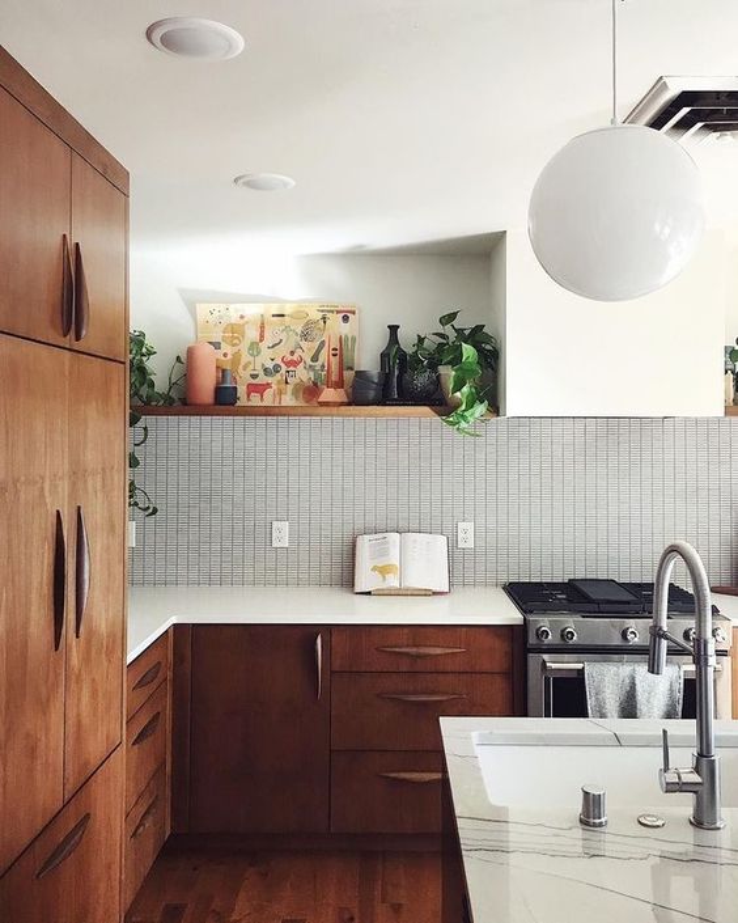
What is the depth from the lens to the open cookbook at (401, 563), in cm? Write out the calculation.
Edges: (353, 563), (449, 562)
Real span across the view ≈ 39.1 cm
Span in the image = √((449 - 353)² + (563 - 562)²) = 96 px
Focal length ≈ 950 px
Distance from the camera = focal length · real span / span in the image = 950 · 39.1 / 96 = 386.9 cm
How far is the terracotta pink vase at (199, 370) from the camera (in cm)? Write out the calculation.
Edges: (201, 342), (201, 406)
Real span across the view ≈ 25.8 cm
Span in the image = 406 - 342 = 64 px
Distance from the camera = focal length · real span / span in the image = 950 · 25.8 / 64 = 383.0 cm
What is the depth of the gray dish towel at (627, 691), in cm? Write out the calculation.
Edges: (585, 690), (683, 691)
Real span across the view ≈ 34.1 cm
Span in the image = √((683 - 585)² + (691 - 690)²) = 98 px
Distance from the camera = focal length · real span / span in the image = 950 · 34.1 / 98 = 330.6 cm
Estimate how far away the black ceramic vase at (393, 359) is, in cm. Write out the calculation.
Edges: (393, 324), (393, 403)
Real span across the view ≈ 32.4 cm
Span in the image = 403 - 324 = 79 px
Distance from the camera = focal length · real span / span in the image = 950 · 32.4 / 79 = 389.6 cm
